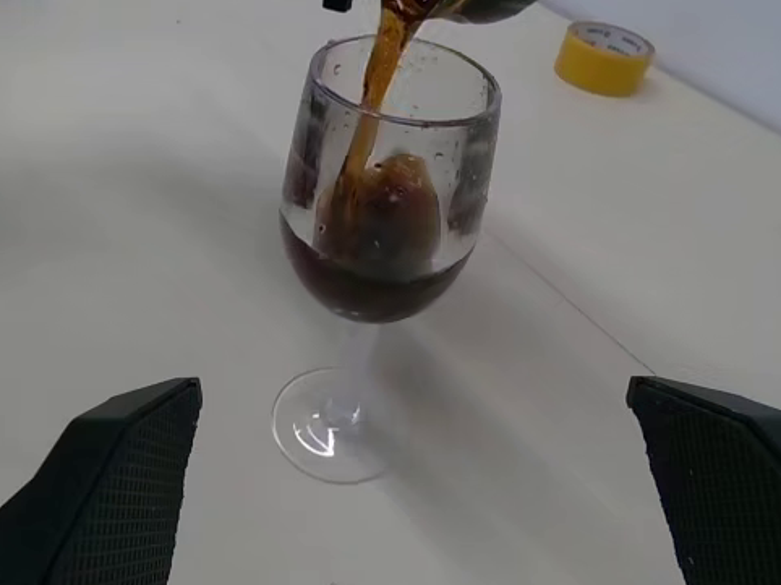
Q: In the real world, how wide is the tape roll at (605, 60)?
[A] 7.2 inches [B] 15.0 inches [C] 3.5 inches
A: [C]
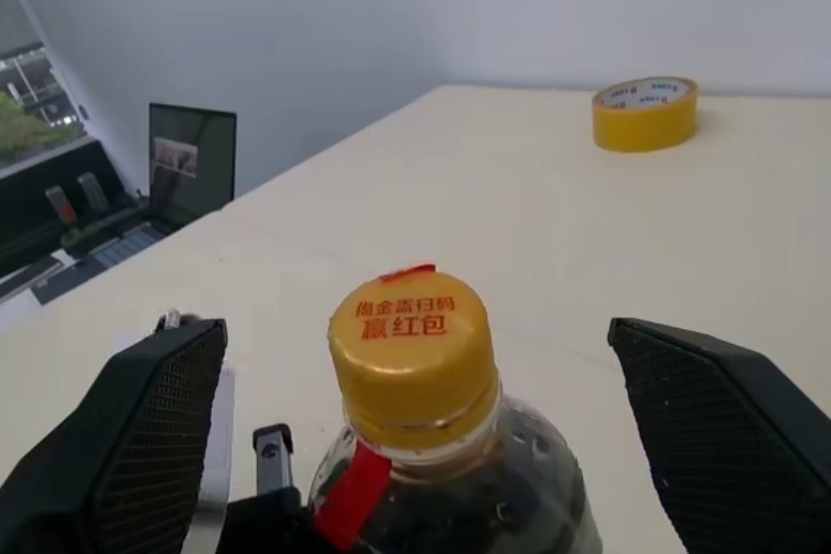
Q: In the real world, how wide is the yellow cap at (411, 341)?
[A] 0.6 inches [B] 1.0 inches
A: [B]
